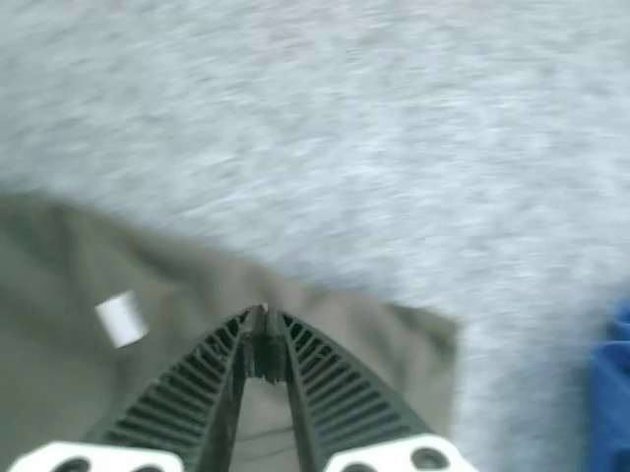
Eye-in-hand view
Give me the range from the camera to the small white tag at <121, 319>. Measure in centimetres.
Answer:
Approximately 17.6 centimetres.
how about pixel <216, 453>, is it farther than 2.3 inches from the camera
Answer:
Yes
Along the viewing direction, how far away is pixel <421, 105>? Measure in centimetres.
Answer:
Maybe 20.5 centimetres.
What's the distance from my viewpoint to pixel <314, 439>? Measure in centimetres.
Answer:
I'd say 8.1 centimetres.
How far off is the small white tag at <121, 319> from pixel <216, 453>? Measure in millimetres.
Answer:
Just about 106 millimetres.
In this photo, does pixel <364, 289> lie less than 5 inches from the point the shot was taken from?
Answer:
No
